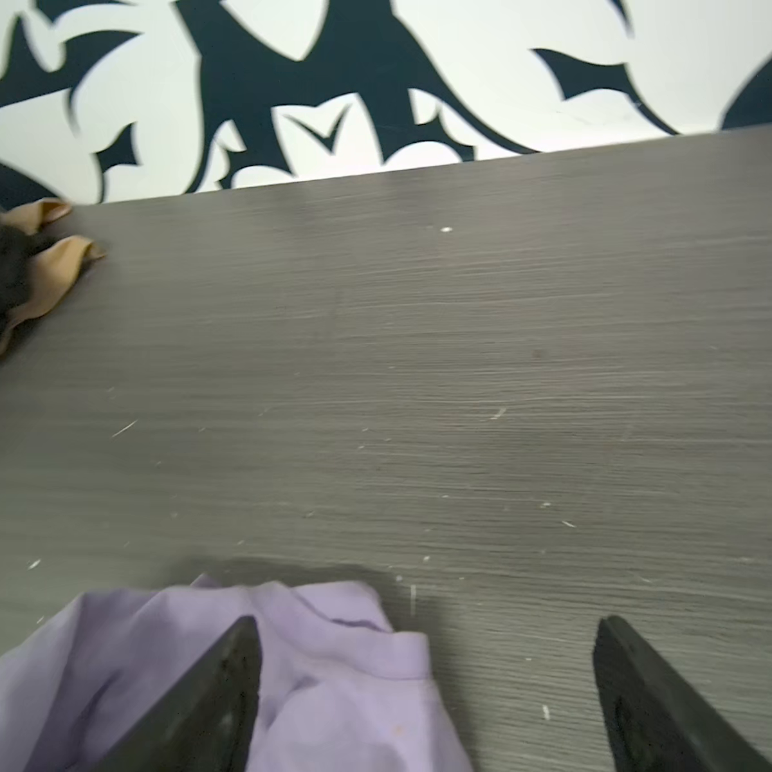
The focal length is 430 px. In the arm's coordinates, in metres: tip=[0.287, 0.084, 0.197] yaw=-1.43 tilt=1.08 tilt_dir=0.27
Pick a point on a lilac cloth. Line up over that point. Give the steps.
Lilac cloth: at (349, 709)
Spot straight below the gripper: (508, 675)
Error right in the image ≈ -0.080 m
Error up in the image ≈ -0.013 m
Image right, in the arm's axes = (cos(yaw), sin(yaw)) = (cos(-1.43), sin(-1.43)) = (0.140, -0.990)
Image up, in the arm's axes = (-sin(yaw), cos(yaw)) = (0.990, 0.140)
Move = error right × image right + error up × image up = -0.080 × (0.140, -0.990) + (-0.013) × (0.990, 0.140) = (-0.024, 0.077) m
Target = tip + move = (0.287, 0.084) + (-0.024, 0.077) = (0.263, 0.161) m
Length of the move = √((-0.024)² + 0.077²) = 0.081 m
Lined up before moving (within 0.02 m)? 0.081 ≥ 0.02, so no
